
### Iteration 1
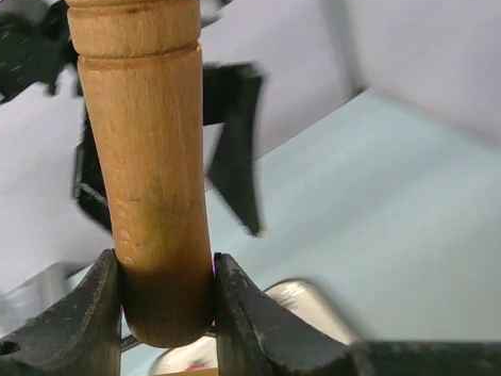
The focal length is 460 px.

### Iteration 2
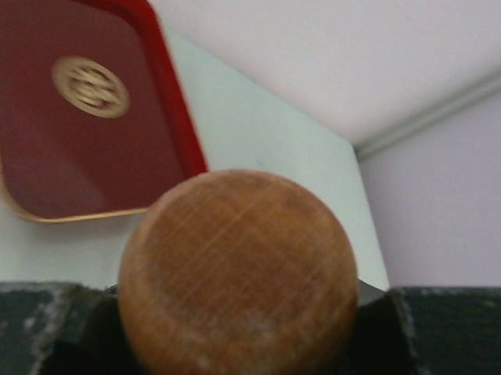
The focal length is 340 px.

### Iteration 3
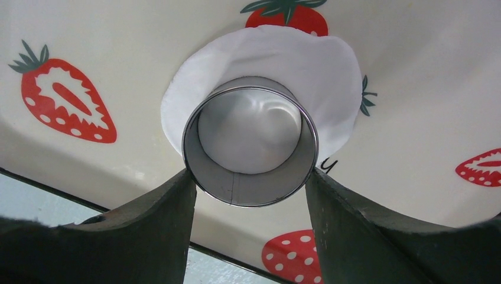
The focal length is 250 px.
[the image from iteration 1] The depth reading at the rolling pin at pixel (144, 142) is 0.100 metres.
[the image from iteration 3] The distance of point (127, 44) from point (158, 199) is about 0.096 metres.
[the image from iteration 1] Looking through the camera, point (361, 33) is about 0.897 metres away.
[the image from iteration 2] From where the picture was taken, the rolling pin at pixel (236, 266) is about 0.060 metres away.
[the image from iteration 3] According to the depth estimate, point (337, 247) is 0.100 metres from the camera.
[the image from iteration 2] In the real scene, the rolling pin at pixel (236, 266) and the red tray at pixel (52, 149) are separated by 0.229 metres, point to point.
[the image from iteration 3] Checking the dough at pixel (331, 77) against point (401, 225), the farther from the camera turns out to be the dough at pixel (331, 77).
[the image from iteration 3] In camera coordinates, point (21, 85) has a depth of 0.152 metres.
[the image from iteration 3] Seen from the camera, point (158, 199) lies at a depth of 0.094 metres.
